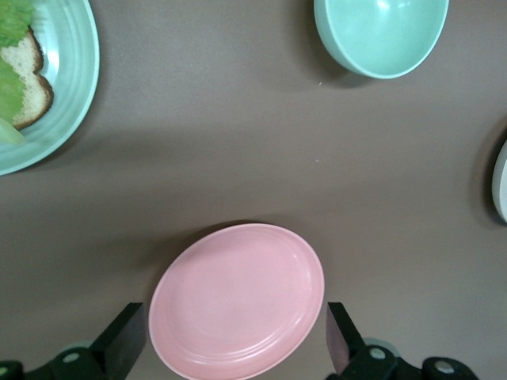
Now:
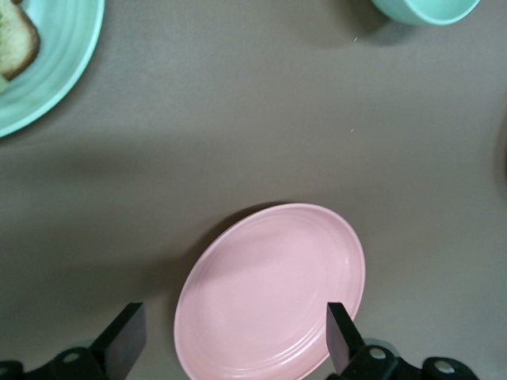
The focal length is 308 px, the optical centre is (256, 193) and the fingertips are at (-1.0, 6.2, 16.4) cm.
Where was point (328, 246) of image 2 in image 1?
[292, 261]
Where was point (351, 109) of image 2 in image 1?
[316, 143]
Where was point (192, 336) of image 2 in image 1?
[166, 323]
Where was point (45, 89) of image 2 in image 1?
[56, 131]
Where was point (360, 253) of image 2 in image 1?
[319, 270]
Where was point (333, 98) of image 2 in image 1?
[299, 133]
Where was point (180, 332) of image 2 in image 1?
[154, 319]
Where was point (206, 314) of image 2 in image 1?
[180, 306]
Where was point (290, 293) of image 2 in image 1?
[256, 297]
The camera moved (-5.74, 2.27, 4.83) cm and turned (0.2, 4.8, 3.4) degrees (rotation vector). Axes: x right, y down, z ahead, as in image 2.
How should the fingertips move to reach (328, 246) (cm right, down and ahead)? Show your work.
Same point in image 1: (292, 261)
Lens distortion: small
With the camera's turn undone = (292, 261) rotated by (-0.2, -4.8, -3.4) degrees = (270, 260)
Shift in x = 270 - 328 = -58 px
Pixels from centre = 270 - 256 = 14 px
Depth = (focal length × move right - pixels from centre × move ahead) / shift = (308 × (-5.74) - 14 × 4.83) / (-58) = (-1767.92 - 67.62) / (-58) = -1835.54 / (-58) = 31.6 cm
Right of the camera = (x - centre x) × depth / focal length = (328 - 256) × 31.6 / 308 = 7.4 cm
Down from the camera = (y - centre y) × depth / focal length = (246 - 193) × 31.6 / 308 = 5.4 cm
Offset = (right, down, depth) - fingertips = (7.4, 5.4, 31.6) - (-1.0, 6.2, 16.4) = (8.4, -0.8, 15.2) cm
Is that point where the fingertips would close? no
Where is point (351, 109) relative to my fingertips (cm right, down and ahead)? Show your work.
Same point in image 1: (316, 143)
Lens distortion: small
With the camera's turn undone = (316, 143) rotated by (-0.2, -4.8, -3.4) degrees = (287, 142)
Shift in x = 287 - 351 = -64 px
Pixels from centre = 287 - 256 = 31 px
Depth = (focal length × move right - pixels from centre × move ahead) / shift = (308 × (-5.74) - 31 × 4.83) / (-64) = (-1767.92 - 149.73) / (-64) = -1917.65 / (-64) = 30.0 cm
Right of the camera = (x - centre x) × depth / focal length = (351 - 256) × 30.0 / 308 = 9.3 cm
Down from the camera = (y - centre y) × depth / focal length = (109 - 193) × 30.0 / 308 = -8.2 cm
Offset = (right, down, depth) - fingertips = (9.3, -8.2, 30.0) - (-1.0, 6.2, 16.4) = (10.3, -14.4, 13.6) cm
Is that point where the fingertips would close? no
